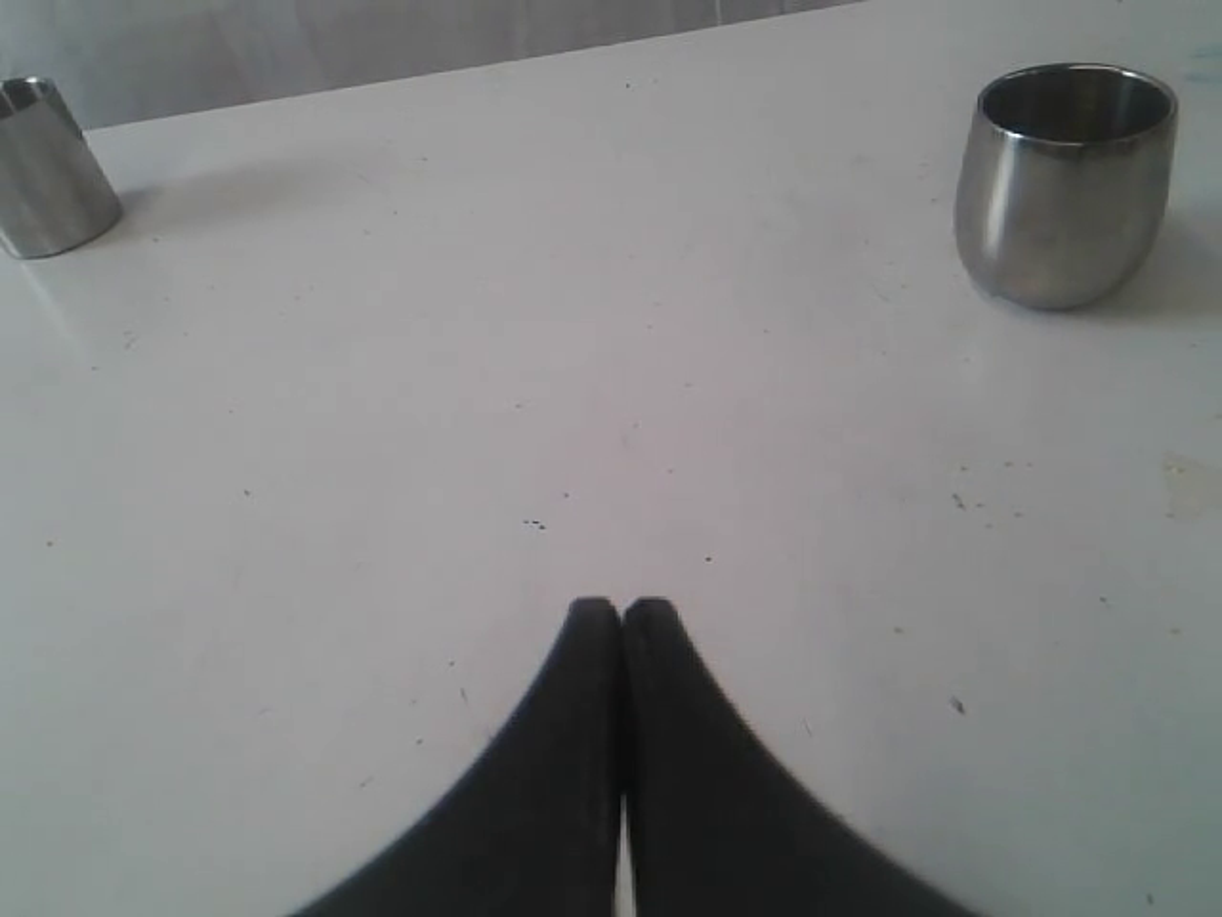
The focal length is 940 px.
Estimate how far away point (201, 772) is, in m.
0.262
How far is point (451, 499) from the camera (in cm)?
33.5
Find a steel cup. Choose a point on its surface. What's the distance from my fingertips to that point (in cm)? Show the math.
Where the fingertips would meet: at (620, 667), depth ≈ 12.0 cm
Steel cup: at (1060, 182), depth ≈ 33.4 cm
Ahead = object depth − fingertip depth = 33.4 − 12.0 = 21.4 cm
Right of the fingertips ≈ 15.8 cm
Down from the fingertips ≈ -11.4 cm
Straight-line distance = √(ahead² + right² + down²) = √(21.4² + 15.8² + (-11.4)²) = 28.9 cm
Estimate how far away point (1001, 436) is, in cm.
32.3
